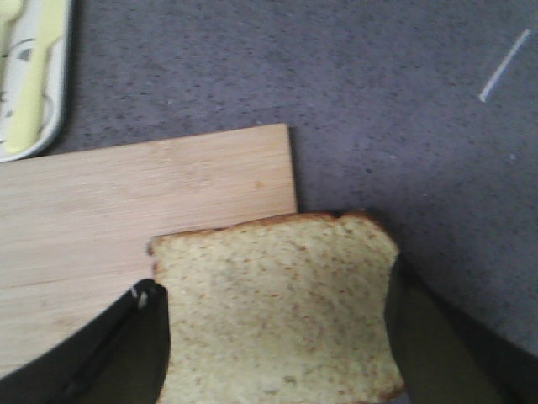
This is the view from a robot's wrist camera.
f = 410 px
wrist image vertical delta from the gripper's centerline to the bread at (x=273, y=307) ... Down: 7.4 cm.
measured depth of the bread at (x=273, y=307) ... 23.7 cm.
